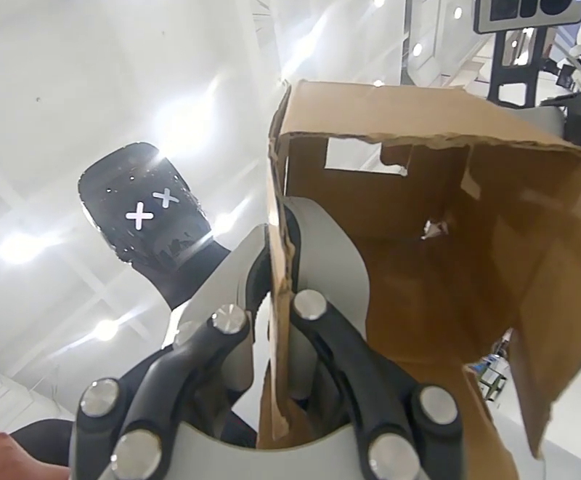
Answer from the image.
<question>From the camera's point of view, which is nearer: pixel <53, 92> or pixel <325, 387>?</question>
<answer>Pixel <325, 387>.</answer>
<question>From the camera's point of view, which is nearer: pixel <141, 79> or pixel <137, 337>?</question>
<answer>Pixel <141, 79>.</answer>
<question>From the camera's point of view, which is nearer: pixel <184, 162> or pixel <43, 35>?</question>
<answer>Pixel <43, 35>.</answer>
